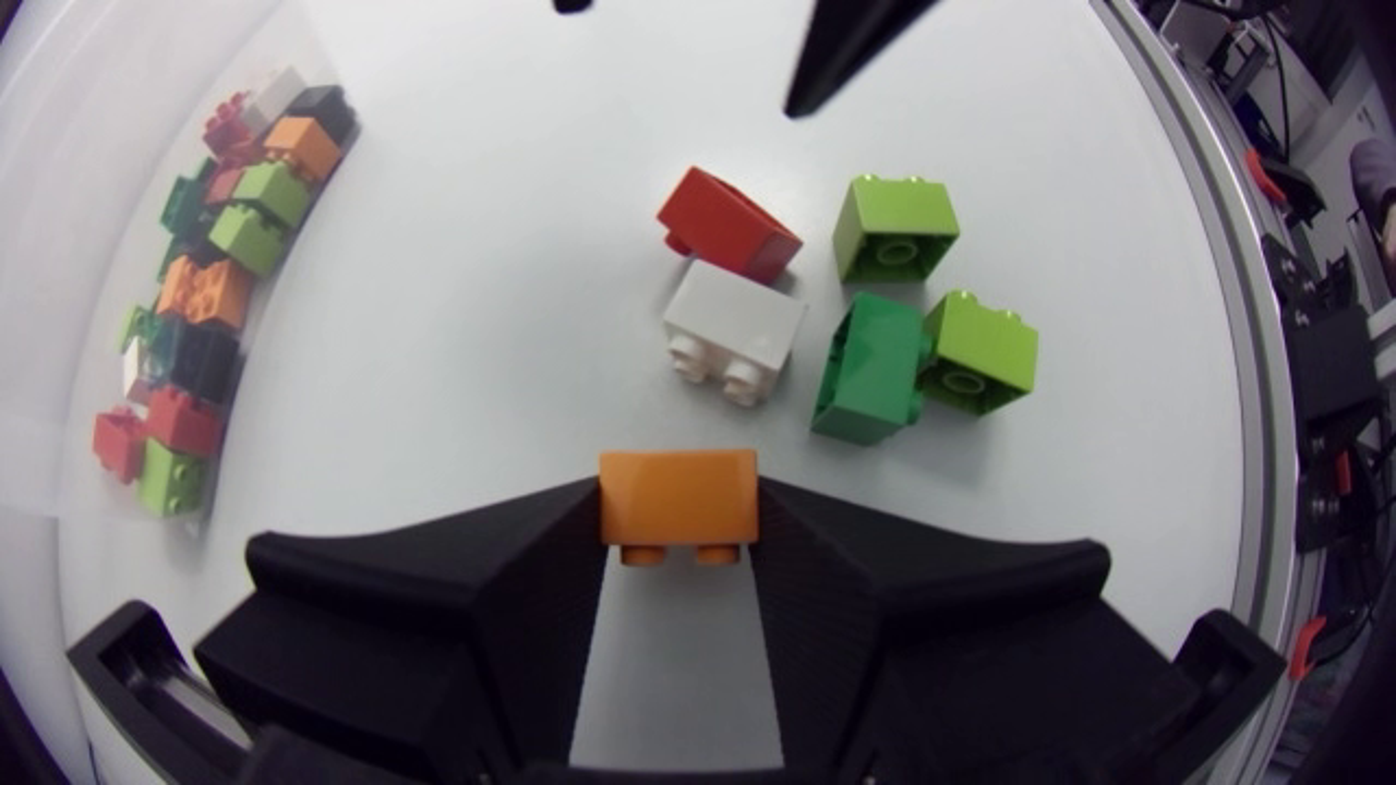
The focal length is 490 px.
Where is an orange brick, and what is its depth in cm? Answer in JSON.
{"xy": [679, 485], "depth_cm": 9.4}
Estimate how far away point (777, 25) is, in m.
0.20
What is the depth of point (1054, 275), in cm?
15.0
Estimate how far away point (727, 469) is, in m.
0.09
